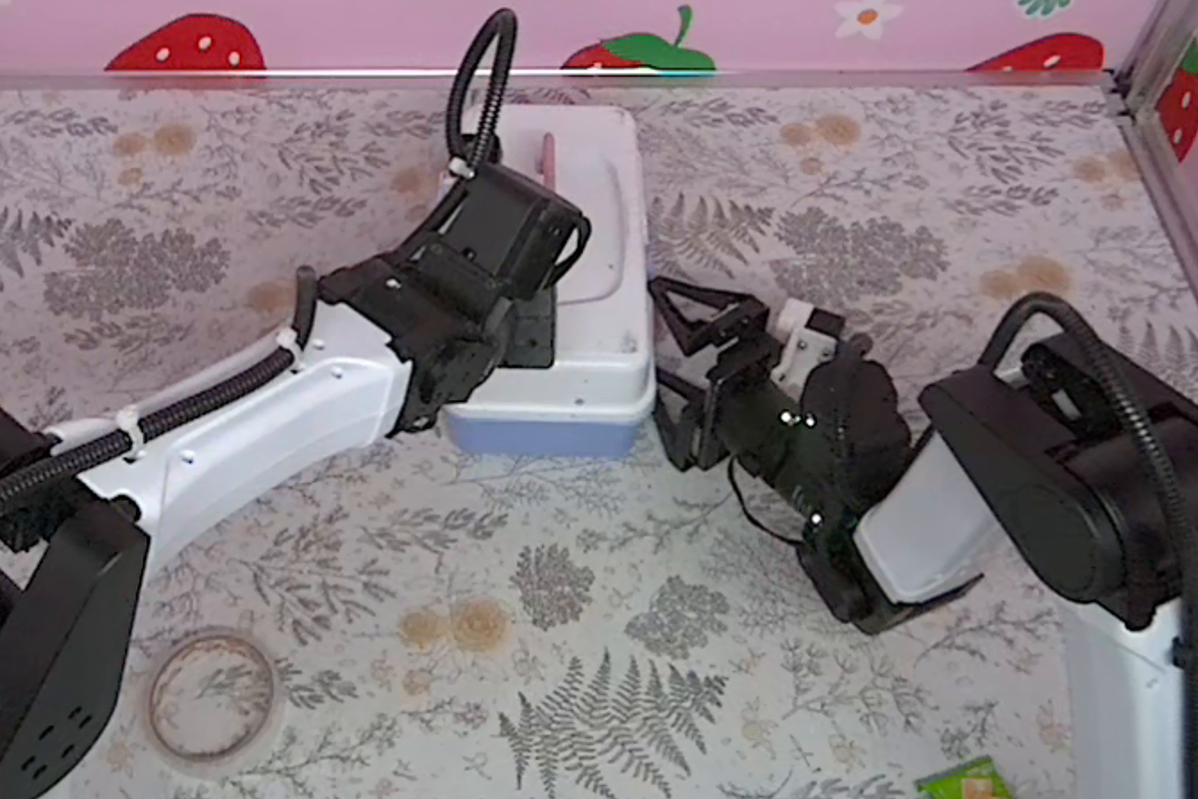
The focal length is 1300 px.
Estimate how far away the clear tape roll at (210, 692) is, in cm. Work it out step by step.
Physical span: about 8.3 cm
Edge pixels: (210, 626), (210, 758)
Span in the image = 758 - 626 = 132 px
Depth = focal length * physical span / span in the image = 1300 * 8.3 / 132 = 81.7 cm
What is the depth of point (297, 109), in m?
1.228
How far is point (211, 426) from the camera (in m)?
0.545
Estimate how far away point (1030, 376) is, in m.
0.672
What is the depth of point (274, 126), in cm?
121.1
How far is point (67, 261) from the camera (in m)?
1.117
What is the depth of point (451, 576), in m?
0.931
